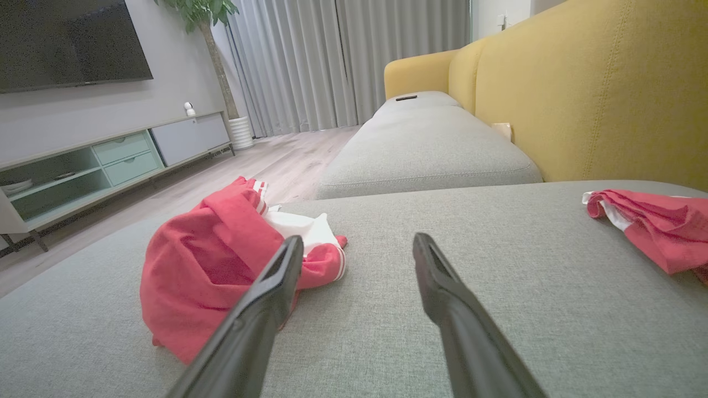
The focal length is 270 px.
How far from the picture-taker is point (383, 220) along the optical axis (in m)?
0.368

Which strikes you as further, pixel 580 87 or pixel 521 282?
pixel 580 87

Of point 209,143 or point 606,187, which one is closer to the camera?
point 606,187

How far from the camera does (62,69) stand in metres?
1.754

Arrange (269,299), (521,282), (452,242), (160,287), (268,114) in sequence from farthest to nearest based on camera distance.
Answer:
(268,114) > (452,242) > (521,282) > (160,287) > (269,299)

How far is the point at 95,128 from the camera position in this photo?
2060mm

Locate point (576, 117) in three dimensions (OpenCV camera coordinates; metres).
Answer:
(0.436, -0.205, 0.522)

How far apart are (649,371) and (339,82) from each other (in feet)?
13.010

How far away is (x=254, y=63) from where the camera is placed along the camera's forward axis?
368.1 centimetres

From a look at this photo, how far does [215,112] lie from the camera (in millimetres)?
2844

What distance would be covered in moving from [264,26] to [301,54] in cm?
57.5

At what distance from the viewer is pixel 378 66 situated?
3.429m

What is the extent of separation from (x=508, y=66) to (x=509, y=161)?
512mm

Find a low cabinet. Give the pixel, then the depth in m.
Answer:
(110, 160), 1.847 m

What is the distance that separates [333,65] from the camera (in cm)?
351.0

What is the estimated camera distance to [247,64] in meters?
3.708

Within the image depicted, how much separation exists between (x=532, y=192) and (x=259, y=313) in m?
0.440

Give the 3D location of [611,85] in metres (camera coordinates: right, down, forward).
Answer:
(0.443, -0.234, 0.449)
